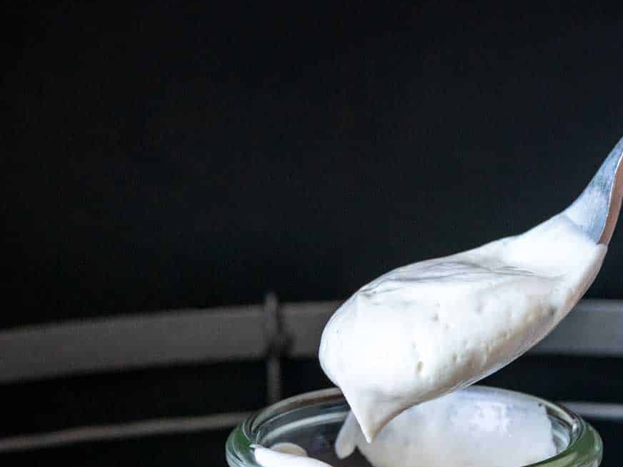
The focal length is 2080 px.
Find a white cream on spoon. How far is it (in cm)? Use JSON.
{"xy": [453, 318], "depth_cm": 37.2}
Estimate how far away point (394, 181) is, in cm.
64.5
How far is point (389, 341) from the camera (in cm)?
36.9
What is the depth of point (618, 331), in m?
0.590
